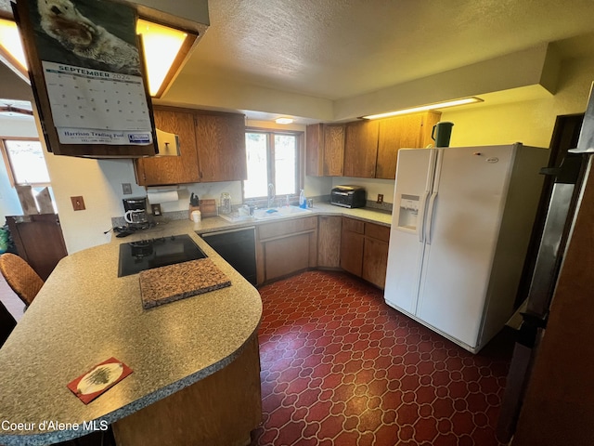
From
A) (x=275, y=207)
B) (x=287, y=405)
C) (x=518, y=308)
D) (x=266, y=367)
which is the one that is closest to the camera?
(x=287, y=405)

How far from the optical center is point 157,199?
8.06 ft

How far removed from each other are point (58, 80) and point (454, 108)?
294 centimetres

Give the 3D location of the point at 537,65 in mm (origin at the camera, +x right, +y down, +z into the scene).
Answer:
(1650, -1078, 1632)

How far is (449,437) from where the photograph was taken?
1.38 m

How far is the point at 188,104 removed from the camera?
2.25 metres

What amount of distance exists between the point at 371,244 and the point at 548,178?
1.67m

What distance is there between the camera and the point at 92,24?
0.78 m

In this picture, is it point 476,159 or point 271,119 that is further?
point 271,119

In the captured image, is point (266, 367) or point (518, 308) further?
point (518, 308)

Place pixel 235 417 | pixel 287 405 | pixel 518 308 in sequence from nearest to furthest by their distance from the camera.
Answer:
pixel 235 417
pixel 287 405
pixel 518 308

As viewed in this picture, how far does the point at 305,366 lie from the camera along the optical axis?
6.06ft

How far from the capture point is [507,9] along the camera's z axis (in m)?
1.24

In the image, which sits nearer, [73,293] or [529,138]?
[73,293]

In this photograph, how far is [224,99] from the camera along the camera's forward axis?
235cm

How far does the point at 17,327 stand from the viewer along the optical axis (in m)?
0.94

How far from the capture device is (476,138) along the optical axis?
7.94 ft

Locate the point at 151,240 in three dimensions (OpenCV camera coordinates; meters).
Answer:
(-1.23, 0.15, 2.01)

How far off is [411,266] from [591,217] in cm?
148

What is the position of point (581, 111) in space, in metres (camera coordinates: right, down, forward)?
(2.18, -0.86, 1.82)

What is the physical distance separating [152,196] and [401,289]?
269cm

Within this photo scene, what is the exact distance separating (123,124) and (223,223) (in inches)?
68.1

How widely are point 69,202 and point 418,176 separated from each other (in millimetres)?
3176
